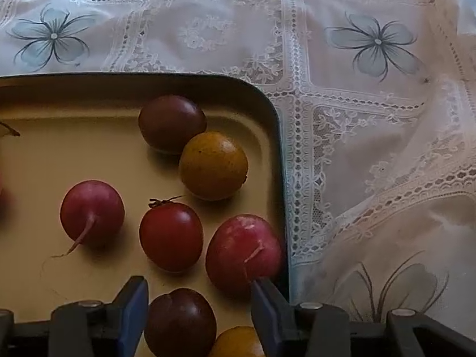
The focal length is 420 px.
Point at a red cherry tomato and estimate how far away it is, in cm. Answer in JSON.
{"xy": [171, 237], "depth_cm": 21.2}
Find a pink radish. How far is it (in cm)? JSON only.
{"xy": [242, 254], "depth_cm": 19.1}
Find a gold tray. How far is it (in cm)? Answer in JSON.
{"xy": [89, 146], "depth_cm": 26.8}
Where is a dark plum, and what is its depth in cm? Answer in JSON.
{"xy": [180, 336], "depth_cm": 18.2}
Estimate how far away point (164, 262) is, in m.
0.215
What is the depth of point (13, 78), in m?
0.264
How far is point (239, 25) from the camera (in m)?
0.312
